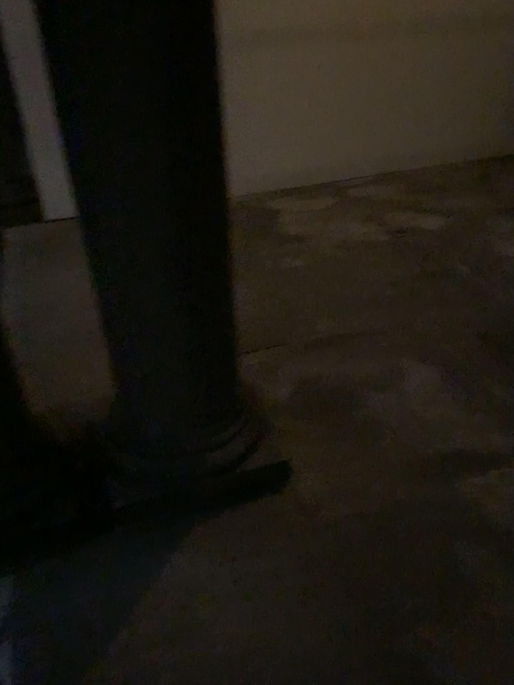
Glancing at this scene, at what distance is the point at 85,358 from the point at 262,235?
170 centimetres

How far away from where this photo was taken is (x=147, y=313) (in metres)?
1.57

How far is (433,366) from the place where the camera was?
2426mm

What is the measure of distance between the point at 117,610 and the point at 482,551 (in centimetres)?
104

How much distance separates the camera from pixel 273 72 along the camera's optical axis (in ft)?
13.4

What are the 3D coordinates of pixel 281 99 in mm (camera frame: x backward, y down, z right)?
(-4211, -1754, 187)

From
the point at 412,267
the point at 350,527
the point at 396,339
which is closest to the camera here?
the point at 350,527

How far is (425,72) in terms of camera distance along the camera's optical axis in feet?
14.6

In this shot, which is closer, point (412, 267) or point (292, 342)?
point (292, 342)

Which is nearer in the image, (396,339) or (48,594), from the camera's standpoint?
(48,594)

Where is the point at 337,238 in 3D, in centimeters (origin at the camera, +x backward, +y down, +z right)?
(-374, -64, 54)

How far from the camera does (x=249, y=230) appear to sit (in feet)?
12.6

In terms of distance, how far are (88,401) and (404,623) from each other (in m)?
1.40

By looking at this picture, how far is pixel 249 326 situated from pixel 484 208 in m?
2.20

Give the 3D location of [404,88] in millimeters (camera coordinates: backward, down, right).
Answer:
(-4480, -1950, 1172)

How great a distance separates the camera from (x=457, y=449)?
2.00m

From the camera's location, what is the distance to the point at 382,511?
180cm

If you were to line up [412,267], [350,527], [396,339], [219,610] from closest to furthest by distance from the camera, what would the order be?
[219,610]
[350,527]
[396,339]
[412,267]

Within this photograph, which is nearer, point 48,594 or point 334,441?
point 48,594

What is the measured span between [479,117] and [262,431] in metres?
3.90

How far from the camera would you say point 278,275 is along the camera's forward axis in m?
3.25

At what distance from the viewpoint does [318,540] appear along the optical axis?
172 centimetres

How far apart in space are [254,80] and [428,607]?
361 cm
